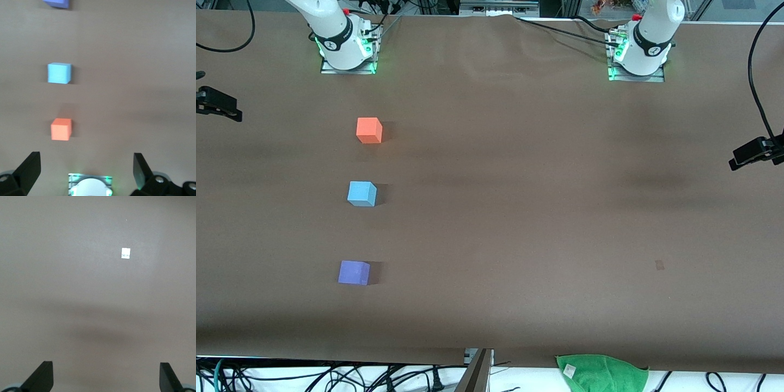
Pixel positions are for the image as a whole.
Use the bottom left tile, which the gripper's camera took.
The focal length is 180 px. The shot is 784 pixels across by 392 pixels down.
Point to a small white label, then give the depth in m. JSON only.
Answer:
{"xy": [125, 253], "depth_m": 0.529}

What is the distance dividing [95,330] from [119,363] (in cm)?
13.4

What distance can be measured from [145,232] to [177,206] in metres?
0.12

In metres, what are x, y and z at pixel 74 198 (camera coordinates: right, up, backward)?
(-0.064, 0.268, -0.521)

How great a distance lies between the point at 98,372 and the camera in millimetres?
576

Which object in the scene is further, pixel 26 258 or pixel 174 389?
pixel 26 258

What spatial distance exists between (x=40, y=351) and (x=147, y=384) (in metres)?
0.36

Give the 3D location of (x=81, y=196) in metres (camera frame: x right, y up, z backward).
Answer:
(-0.045, 0.273, -0.519)

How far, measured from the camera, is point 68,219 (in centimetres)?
52.9

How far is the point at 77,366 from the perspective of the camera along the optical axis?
0.58 meters

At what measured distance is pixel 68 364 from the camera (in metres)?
0.58

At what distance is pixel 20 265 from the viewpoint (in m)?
0.55

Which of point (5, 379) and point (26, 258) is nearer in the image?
point (26, 258)

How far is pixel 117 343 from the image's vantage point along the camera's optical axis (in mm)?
562

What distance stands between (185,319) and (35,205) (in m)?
0.55

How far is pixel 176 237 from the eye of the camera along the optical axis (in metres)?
0.51

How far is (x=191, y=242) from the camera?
512 millimetres

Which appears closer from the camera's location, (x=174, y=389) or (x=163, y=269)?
(x=174, y=389)
